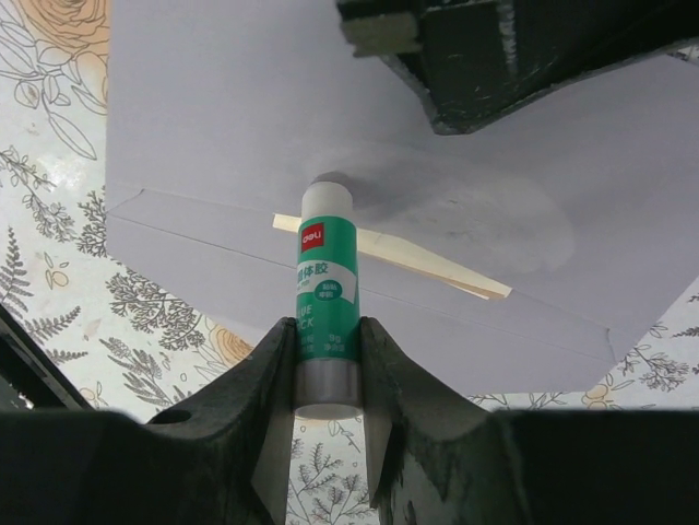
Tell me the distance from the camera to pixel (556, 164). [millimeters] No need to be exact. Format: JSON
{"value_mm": 161}

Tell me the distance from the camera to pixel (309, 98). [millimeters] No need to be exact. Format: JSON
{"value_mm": 155}

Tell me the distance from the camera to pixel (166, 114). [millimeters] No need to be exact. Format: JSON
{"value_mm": 160}

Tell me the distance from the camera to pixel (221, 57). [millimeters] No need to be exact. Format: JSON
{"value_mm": 150}

